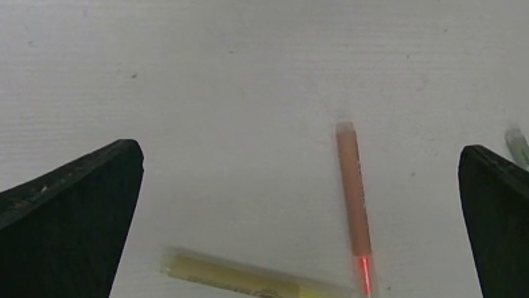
Q: To get the orange pen @ (x=346, y=139) onto the yellow pen @ (x=185, y=266), is the required image direction down or up?
A: Down.
Q: Based on this photo, does the yellow pen @ (x=185, y=266) appear right of the end effector? Yes or no?
A: No.
Q: Quick question: if the gripper goes left, does it move away from the orange pen @ (x=346, y=139)? Yes or no?
A: Yes.
